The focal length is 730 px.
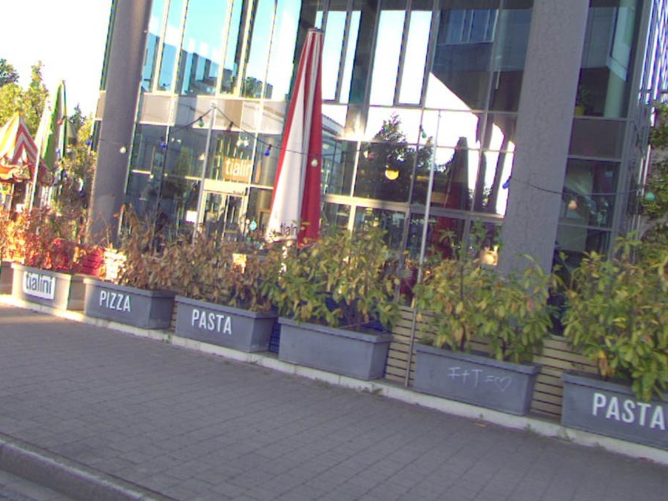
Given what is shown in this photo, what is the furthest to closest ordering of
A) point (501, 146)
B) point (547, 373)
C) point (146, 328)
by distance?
point (501, 146) → point (146, 328) → point (547, 373)

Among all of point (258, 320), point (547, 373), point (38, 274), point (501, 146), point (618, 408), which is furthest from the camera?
point (501, 146)

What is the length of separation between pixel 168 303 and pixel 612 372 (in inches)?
180

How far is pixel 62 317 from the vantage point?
844 centimetres

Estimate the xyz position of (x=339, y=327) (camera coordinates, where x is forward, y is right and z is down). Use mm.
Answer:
(7432, 38, 745)

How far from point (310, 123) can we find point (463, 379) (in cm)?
602

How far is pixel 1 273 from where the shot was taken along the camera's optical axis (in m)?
8.91

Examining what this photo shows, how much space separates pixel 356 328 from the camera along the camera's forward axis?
7.17 m

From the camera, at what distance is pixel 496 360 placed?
22.3ft

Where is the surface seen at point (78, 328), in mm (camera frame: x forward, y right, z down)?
(7883, -2842, 830)

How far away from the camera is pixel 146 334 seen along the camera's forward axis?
796 centimetres

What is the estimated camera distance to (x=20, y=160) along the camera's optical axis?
12086 mm

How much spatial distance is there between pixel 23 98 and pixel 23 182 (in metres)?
20.5

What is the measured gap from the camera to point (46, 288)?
8.55 metres

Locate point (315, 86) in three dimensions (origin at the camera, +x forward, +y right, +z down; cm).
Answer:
(1156, -32, -250)

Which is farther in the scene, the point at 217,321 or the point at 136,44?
the point at 136,44

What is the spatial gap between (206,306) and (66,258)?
2527 mm

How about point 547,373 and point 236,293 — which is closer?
point 547,373

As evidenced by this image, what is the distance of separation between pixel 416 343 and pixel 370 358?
19.0 inches

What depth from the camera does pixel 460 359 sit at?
6504 millimetres

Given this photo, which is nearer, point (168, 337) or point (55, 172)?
point (168, 337)

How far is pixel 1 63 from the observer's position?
2954 inches

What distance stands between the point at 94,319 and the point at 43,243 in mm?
1298
